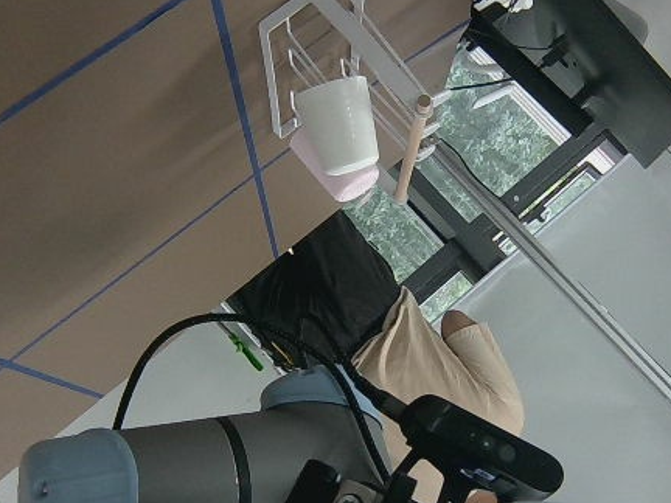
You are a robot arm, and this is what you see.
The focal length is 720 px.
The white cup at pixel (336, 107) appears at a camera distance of 69.0 cm.
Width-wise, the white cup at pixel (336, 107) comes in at 6.7 cm.
